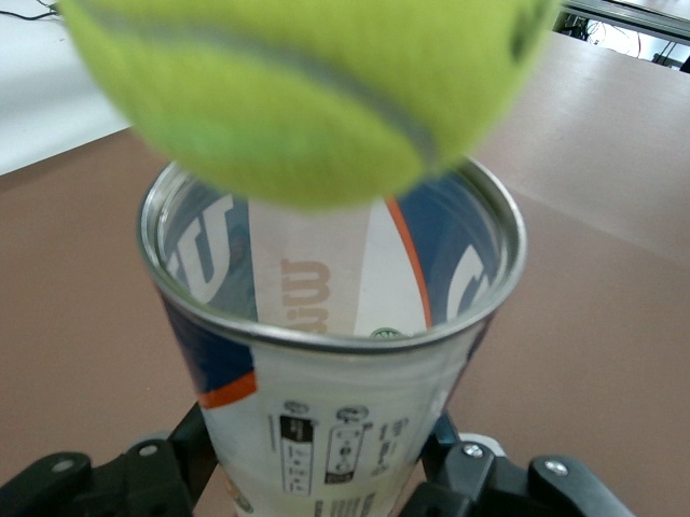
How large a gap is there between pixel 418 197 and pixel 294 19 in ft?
0.253

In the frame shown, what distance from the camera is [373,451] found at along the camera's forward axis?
0.104 m

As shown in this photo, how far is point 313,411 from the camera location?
0.296 feet

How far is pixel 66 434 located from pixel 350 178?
25.4 centimetres

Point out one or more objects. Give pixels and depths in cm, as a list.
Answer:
- ball (314, 97): 7.6 cm

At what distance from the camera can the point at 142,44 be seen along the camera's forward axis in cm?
7.3

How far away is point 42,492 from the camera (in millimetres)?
93

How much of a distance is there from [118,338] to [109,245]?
0.329 ft

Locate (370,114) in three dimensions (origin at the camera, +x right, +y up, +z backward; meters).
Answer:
(0.004, 0.028, -0.079)

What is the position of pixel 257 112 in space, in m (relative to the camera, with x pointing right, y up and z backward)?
(-0.017, 0.028, -0.079)

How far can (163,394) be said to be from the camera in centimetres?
26.7

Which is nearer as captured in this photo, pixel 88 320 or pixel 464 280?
pixel 464 280

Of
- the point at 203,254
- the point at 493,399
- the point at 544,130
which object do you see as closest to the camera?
the point at 203,254

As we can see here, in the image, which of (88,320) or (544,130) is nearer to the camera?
(88,320)

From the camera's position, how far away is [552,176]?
1.742 ft

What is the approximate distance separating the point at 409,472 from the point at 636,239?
453 millimetres

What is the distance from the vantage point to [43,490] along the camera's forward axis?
0.307ft

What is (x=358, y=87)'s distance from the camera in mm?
76
